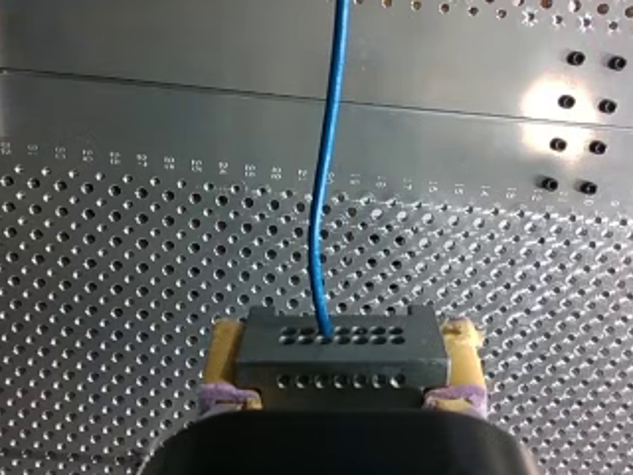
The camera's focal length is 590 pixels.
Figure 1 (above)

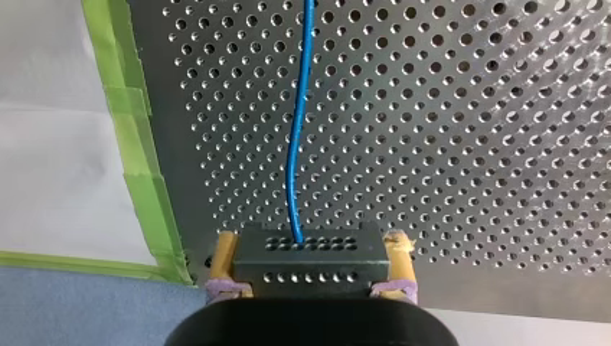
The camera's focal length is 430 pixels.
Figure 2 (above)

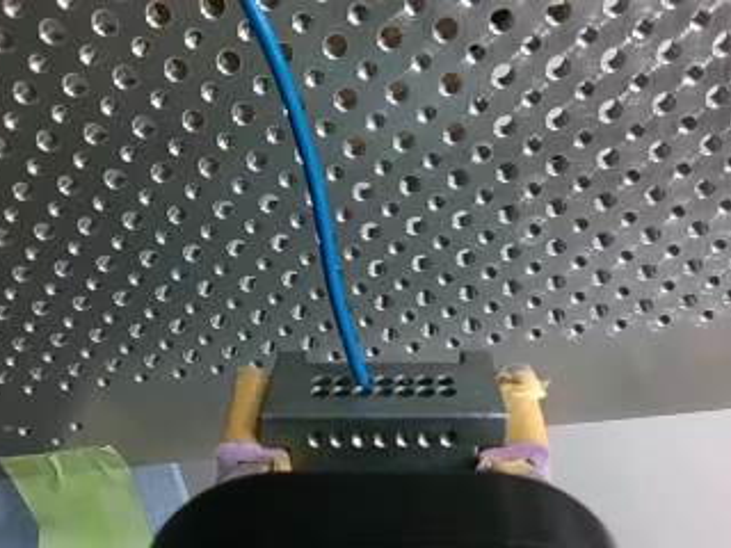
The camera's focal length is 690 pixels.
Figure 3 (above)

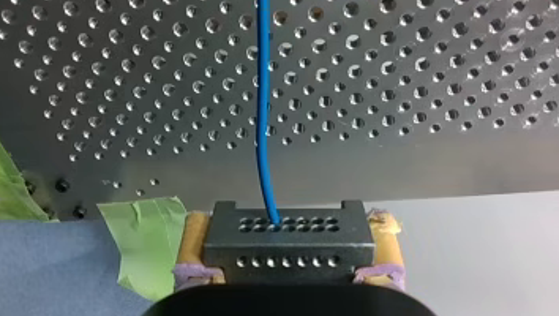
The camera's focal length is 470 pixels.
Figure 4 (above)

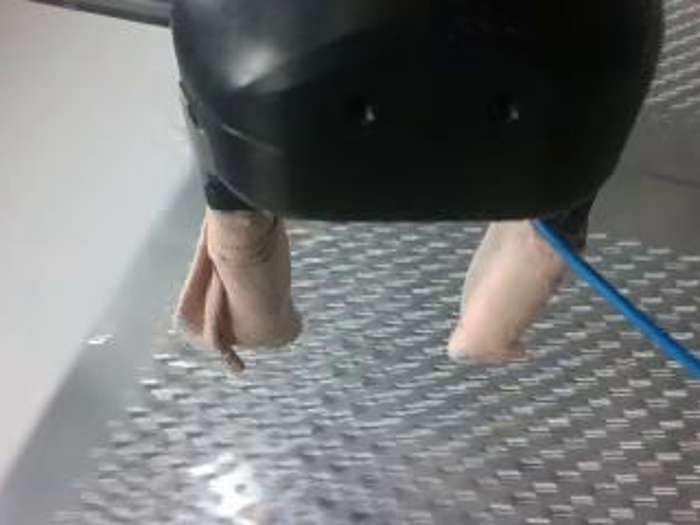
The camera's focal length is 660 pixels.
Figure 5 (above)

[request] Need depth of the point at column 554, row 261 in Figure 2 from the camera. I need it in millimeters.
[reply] Approximately 400 millimetres
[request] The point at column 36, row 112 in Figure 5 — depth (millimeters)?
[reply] Approximately 584 millimetres
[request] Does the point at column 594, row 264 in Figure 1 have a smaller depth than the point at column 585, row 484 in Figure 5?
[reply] No
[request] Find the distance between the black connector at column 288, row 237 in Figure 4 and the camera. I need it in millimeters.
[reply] Approximately 105 millimetres
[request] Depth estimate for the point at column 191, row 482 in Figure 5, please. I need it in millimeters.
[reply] Approximately 388 millimetres
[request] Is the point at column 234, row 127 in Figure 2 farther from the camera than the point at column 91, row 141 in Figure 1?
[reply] No
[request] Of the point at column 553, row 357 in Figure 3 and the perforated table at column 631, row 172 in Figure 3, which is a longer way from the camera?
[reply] The point at column 553, row 357 in Figure 3
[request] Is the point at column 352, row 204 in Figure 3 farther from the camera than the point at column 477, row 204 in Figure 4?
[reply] No
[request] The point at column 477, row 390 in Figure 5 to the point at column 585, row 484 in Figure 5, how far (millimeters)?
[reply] Approximately 78 millimetres
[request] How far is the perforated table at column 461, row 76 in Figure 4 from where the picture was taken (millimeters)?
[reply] Approximately 289 millimetres
